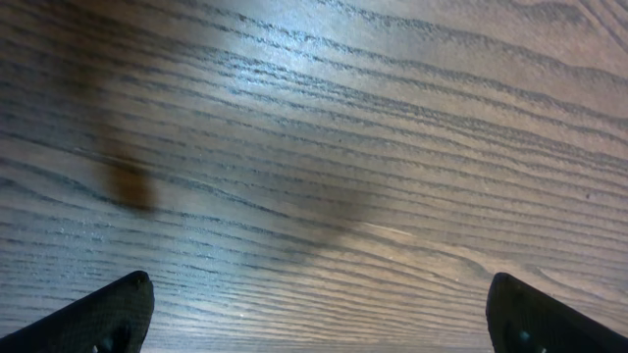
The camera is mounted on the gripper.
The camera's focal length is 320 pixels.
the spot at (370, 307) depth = 17.3 centimeters
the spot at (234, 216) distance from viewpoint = 12.5 centimeters
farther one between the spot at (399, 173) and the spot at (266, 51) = the spot at (399, 173)
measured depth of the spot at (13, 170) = 9.5 centimeters
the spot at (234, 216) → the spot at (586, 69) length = 17.7 centimeters
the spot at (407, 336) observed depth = 19.6 centimeters
